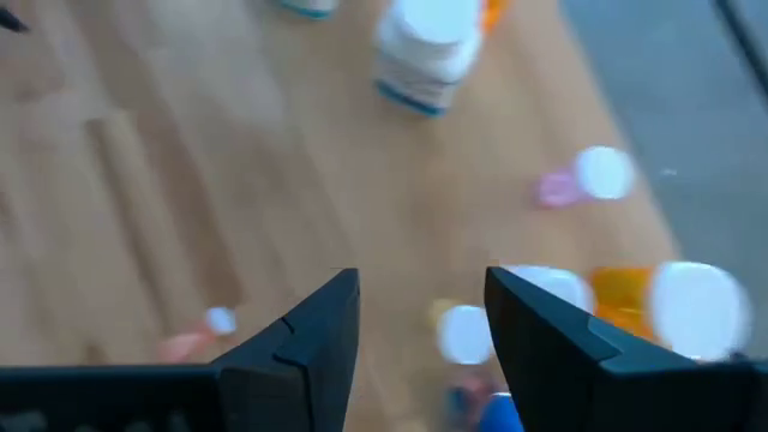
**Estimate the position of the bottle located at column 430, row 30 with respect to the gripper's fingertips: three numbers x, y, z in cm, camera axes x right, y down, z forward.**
(0.6, -10.0, 6.0)

